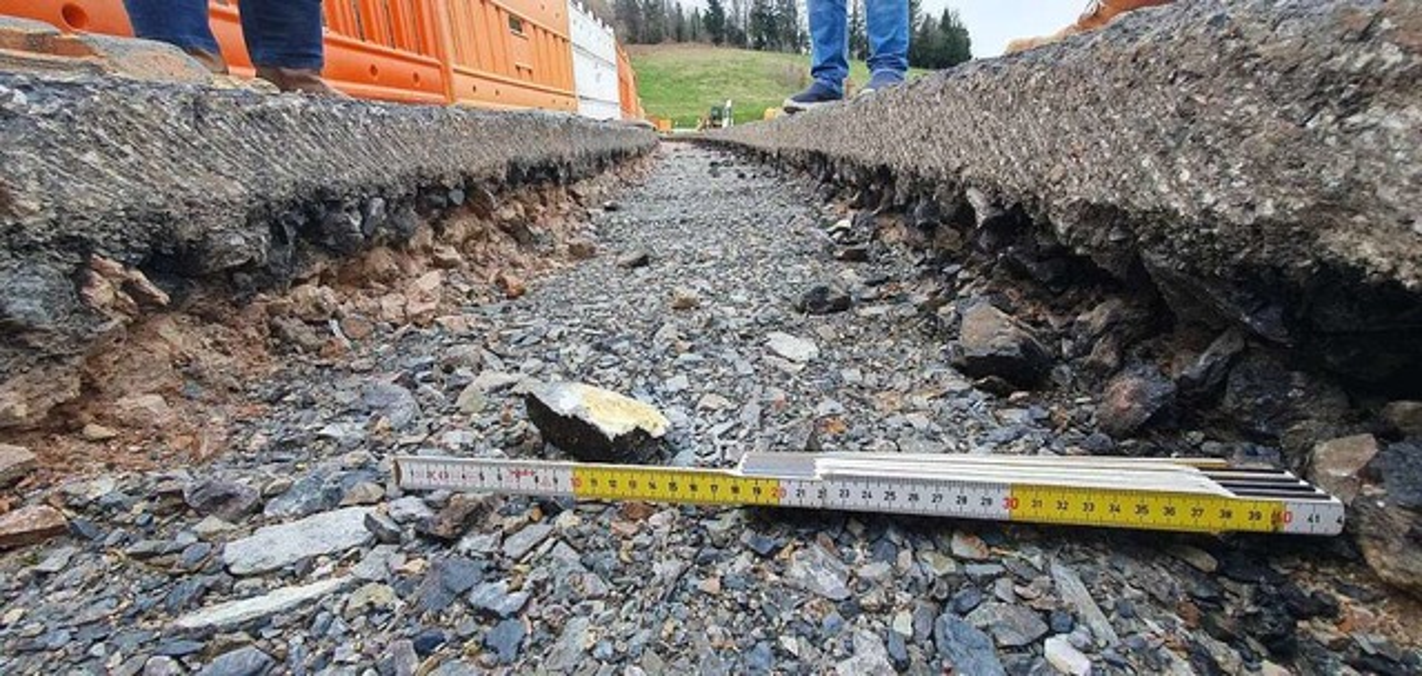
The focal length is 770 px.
Taking depth into account, what's the distance between the large rock seen at (296, 541) and the flat stone seen at (258, 608), in cm? 4.2 centimetres.
how long is the large rock seen at (296, 541)
(in cm) 6.7 centimetres.
What's the biggest dimension of the flat stone seen at (258, 608), in cm? 7.7 centimetres.
What's the physical length of the yellow folding ruler seen at (929, 488), in cm? 42.6 centimetres.
